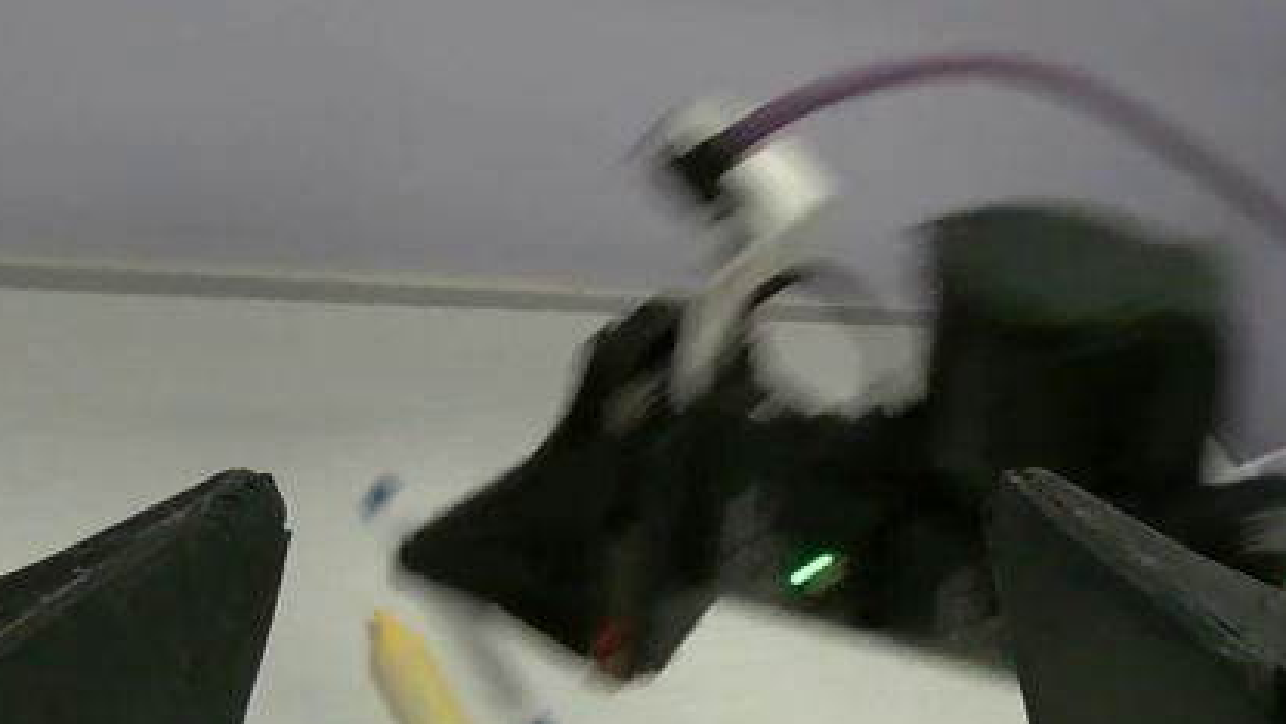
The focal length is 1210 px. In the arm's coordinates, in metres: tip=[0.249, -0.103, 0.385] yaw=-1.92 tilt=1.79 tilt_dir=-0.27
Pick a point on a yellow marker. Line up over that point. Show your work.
Yellow marker: pixel (425, 710)
Where the gripper would land: below the picture
Gap right in the picture ≈ 0.003 m
Gap up in the picture ≈ 0.219 m
Picture right, in the arm's axes = (cos(yaw), sin(yaw)) = (cos(-1.92), sin(-1.92)) = (-0.342, -0.940)
Picture up, in the arm's axes = (-sin(yaw), cos(yaw)) = (0.940, -0.342)
Move = gap right · picture right + gap up · picture up = 0.003 · (-0.342, -0.940) + 0.219 · (0.940, -0.342) = (0.205, -0.078) m
Goal = tip + move = (0.249, -0.103) + (0.205, -0.078) = (0.454, -0.181) m
Distance to move = √(0.205² + (-0.078)²) = 0.219 m
Lined up before moving (within 0.02 m)? 0.219 ≥ 0.02, so no
